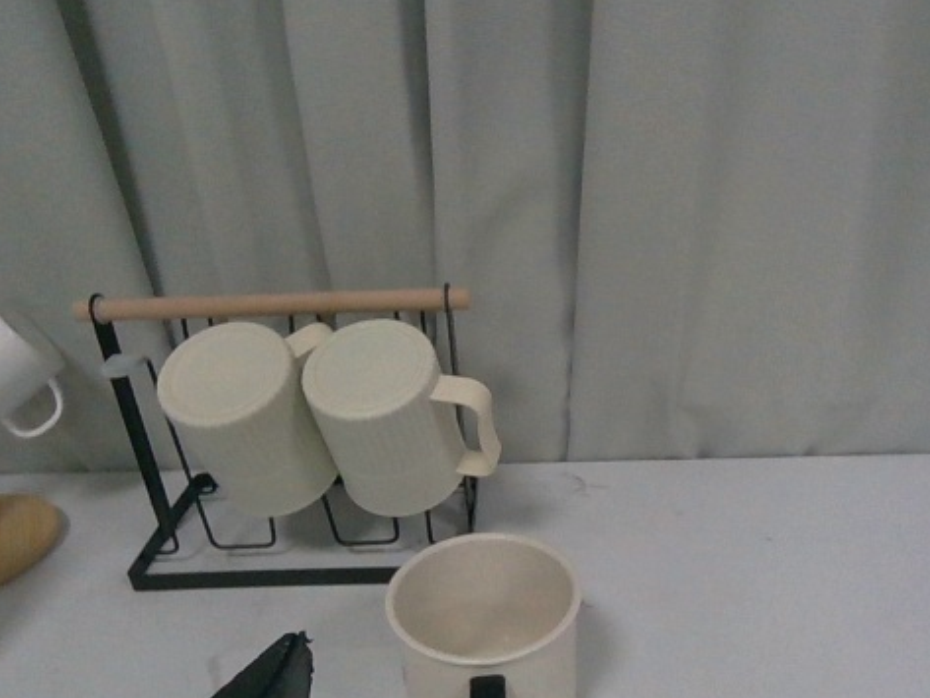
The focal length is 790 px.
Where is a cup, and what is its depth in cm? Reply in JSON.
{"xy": [484, 604], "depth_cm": 44.2}
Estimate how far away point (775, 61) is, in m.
0.47
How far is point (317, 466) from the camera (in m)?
0.47
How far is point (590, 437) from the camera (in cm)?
62.5
